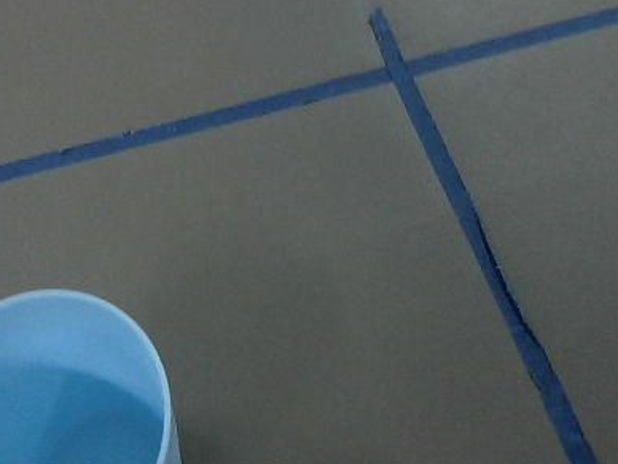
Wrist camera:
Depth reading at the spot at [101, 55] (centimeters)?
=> 39.5
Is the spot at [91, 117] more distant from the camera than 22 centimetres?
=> yes
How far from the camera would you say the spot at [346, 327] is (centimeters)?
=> 32.2
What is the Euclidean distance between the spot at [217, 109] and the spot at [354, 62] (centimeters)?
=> 7.6
